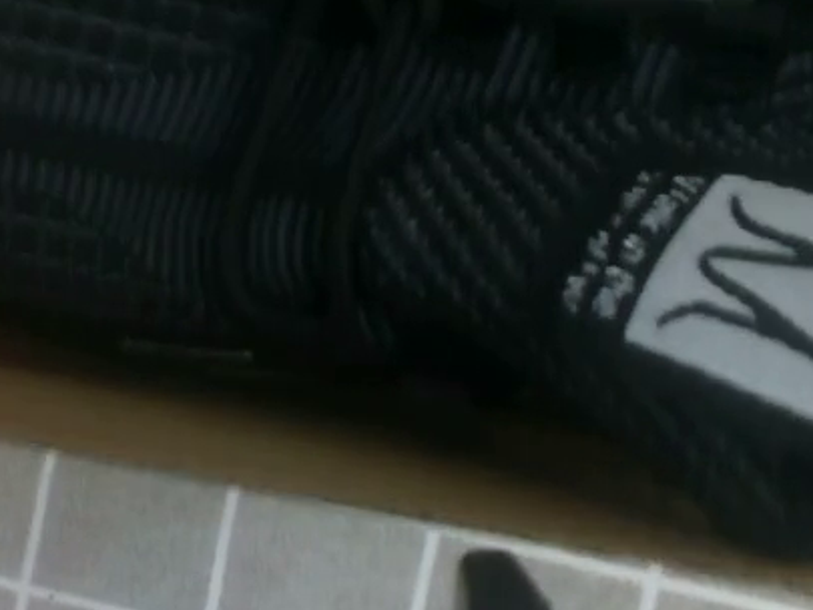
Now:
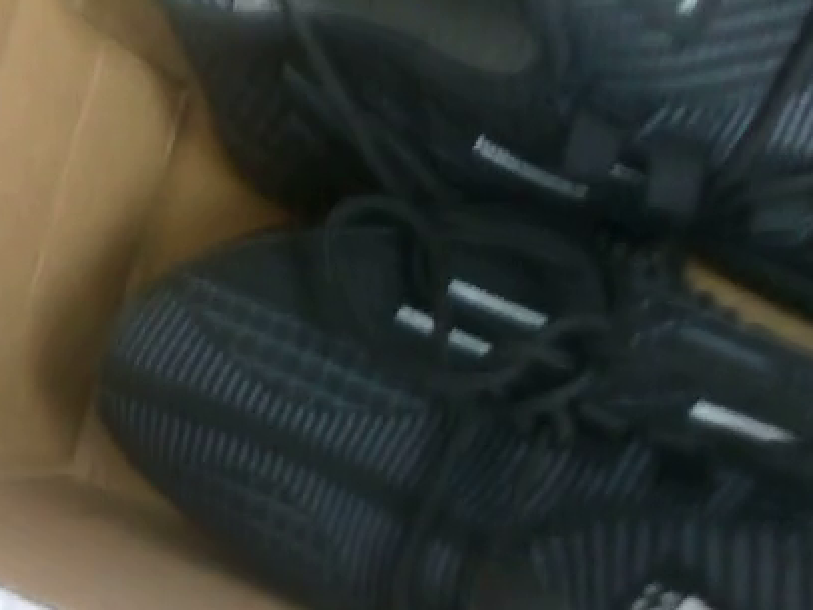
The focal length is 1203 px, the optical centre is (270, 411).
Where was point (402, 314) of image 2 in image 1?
out of view
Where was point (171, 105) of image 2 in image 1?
out of view
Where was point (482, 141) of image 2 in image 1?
out of view
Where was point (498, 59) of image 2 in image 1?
out of view
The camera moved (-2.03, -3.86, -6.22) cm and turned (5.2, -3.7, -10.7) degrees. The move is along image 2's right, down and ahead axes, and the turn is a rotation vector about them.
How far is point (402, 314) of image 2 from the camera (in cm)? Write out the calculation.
Same point in image 1: out of view, so can't triangulate
Depth ≈ 26.4 cm
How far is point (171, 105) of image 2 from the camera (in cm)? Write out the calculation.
Same point in image 1: out of view, so can't triangulate
Depth ≈ 34.3 cm
